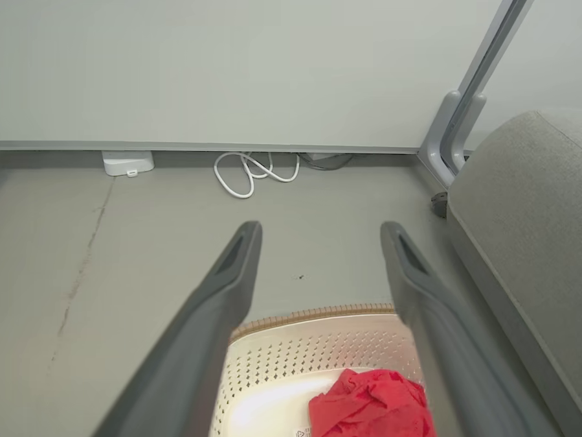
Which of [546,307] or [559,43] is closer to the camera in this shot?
[546,307]

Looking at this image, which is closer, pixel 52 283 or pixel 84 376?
pixel 84 376

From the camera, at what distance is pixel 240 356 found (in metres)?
0.36

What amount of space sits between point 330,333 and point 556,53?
0.80 meters

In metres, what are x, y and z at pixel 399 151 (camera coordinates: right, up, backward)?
(0.280, 0.173, -0.783)

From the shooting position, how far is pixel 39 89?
552 mm

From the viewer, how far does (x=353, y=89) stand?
635mm

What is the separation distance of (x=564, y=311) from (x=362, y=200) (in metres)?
0.45

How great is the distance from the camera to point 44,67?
52.7 centimetres

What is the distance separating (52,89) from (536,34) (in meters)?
0.94

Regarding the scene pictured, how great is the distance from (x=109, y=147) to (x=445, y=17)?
0.69 meters

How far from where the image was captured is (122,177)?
2.271 feet

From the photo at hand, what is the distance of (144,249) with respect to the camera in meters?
0.58

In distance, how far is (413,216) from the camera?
28.19 inches

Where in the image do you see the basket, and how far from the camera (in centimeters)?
(305,347), 39.5 centimeters

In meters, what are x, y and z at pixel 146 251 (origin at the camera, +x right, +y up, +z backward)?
(-0.245, -0.056, -0.576)

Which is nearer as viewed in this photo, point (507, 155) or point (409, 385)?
point (409, 385)

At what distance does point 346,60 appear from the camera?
1.927ft
